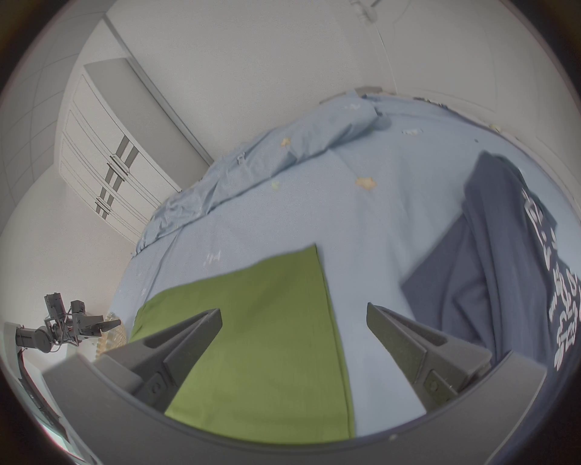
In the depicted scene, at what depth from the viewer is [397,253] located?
0.505ft

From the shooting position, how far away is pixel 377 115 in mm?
315

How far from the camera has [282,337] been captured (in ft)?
0.49

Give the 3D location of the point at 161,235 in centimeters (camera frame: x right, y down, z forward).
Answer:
(-63.5, 1.4, 64.5)

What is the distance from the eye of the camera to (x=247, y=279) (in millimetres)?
229

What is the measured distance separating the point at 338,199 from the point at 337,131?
8.96 inches

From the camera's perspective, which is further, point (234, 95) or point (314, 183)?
point (234, 95)

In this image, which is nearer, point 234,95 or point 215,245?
point 215,245

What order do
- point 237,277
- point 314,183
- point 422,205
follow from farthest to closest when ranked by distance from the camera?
point 314,183 → point 237,277 → point 422,205

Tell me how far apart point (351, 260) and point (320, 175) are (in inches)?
8.36

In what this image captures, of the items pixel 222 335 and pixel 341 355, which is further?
pixel 222 335

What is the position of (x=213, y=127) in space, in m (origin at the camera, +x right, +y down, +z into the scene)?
(-0.693, -0.951, 1.166)

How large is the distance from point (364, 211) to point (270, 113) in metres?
1.33

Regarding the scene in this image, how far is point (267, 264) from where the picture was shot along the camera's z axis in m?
0.23

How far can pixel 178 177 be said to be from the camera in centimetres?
105.6

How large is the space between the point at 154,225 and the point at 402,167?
103.7cm

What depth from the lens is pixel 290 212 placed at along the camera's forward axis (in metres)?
0.29

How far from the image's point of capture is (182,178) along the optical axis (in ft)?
3.58

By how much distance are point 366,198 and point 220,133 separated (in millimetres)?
1513

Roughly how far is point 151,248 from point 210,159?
3.587ft

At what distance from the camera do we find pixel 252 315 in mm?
182

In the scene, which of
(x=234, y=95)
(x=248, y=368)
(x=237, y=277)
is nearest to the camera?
(x=248, y=368)

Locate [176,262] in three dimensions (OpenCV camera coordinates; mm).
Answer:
(-332, 86, 396)
